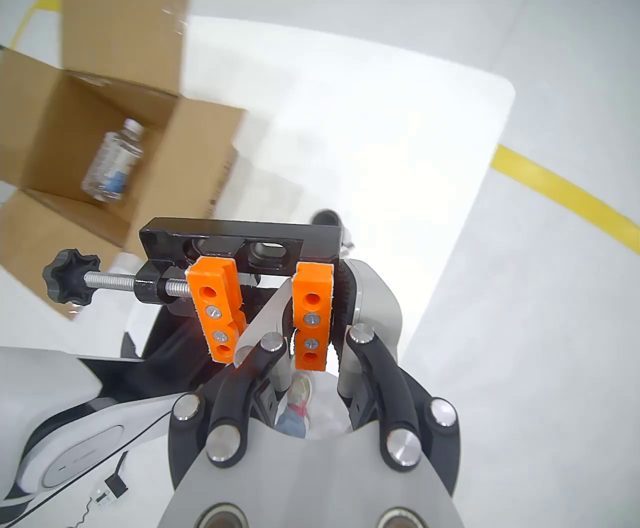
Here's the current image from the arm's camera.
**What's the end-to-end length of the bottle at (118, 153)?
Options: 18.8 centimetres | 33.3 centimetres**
18.8 centimetres

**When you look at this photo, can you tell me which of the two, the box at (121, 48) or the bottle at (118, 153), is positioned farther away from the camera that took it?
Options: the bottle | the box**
the bottle

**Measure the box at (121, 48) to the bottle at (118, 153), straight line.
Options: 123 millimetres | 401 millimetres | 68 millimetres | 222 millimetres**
222 millimetres

